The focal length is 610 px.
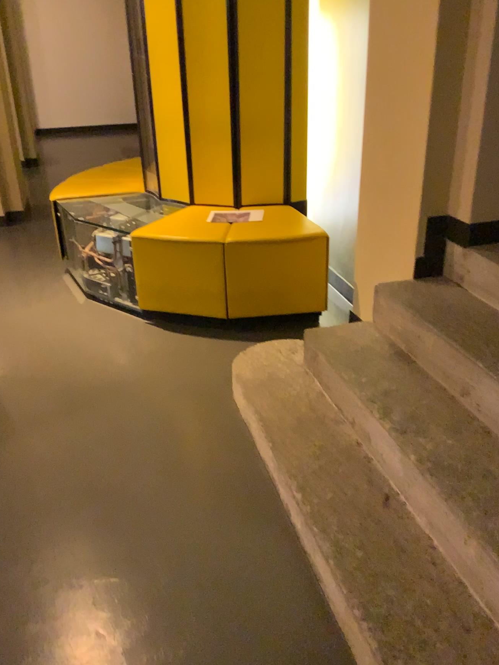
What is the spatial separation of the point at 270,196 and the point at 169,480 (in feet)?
6.24

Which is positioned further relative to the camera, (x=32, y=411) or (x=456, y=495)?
(x=32, y=411)

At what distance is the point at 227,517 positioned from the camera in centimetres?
194

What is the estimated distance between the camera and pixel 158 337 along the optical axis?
10.2ft

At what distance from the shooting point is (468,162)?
87.3 inches

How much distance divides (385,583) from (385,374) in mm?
773

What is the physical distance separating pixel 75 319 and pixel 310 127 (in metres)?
1.66

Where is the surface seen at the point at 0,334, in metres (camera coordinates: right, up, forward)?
(-1.29, -0.01, 3.16)

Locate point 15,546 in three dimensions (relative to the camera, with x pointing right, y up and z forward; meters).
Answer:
(-0.71, -0.65, 1.86)

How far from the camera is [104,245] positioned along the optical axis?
3444 millimetres

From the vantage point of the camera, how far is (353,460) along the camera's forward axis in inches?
77.0

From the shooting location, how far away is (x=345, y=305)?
3.43 metres

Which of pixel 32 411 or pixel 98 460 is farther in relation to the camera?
pixel 32 411

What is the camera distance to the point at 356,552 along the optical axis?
1616mm

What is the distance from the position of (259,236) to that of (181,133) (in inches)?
36.6

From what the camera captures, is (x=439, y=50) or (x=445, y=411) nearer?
(x=445, y=411)

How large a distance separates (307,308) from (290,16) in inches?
59.0

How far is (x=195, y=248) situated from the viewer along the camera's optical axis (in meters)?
2.99

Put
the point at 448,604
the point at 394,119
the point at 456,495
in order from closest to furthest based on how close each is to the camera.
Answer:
the point at 448,604 < the point at 456,495 < the point at 394,119

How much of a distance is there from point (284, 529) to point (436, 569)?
49cm

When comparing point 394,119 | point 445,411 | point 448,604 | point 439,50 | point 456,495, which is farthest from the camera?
point 394,119

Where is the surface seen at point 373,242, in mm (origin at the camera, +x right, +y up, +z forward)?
(557, 403, 2730)

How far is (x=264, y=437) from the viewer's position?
2.11 meters
